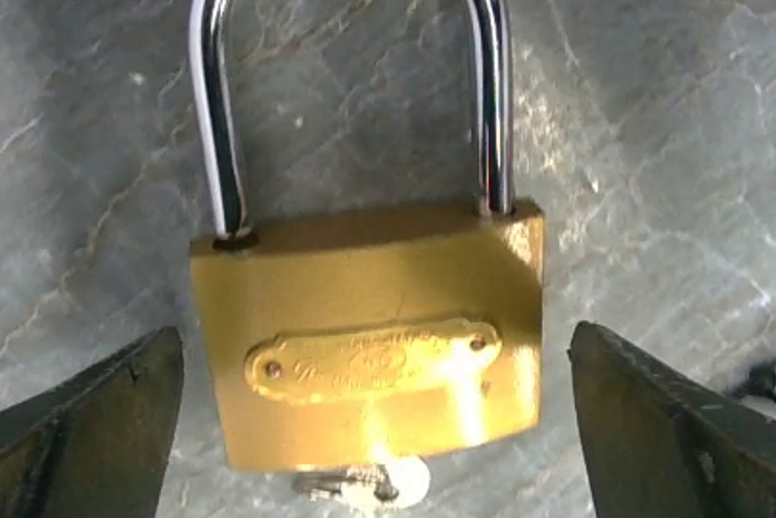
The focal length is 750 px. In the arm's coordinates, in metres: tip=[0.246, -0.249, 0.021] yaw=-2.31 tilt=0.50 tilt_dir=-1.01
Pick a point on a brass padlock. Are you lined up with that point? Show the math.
Brass padlock: at (370, 336)
Spot straight below the gripper: (376, 346)
Offset right in the picture ≈ -0.002 m
Offset up in the picture ≈ 0.005 m
Picture right, in the arm's axes = (cos(yaw), sin(yaw)) = (cos(-2.31), sin(-2.31)) = (-0.674, -0.739)
Picture up, in the arm's axes = (-sin(yaw), cos(yaw)) = (0.739, -0.674)
Move = offset right × picture right + offset up × picture up = -0.002 × (-0.674, -0.739) + 0.005 × (0.739, -0.674) = (0.005, -0.002) m
Target = tip + move = (0.246, -0.249) + (0.005, -0.002) = (0.251, -0.251) m
Distance to move = √(0.005² + (-0.002)²) = 0.005 m
Lined up (within 0.02 m)? 0.005 < 0.02, so yes
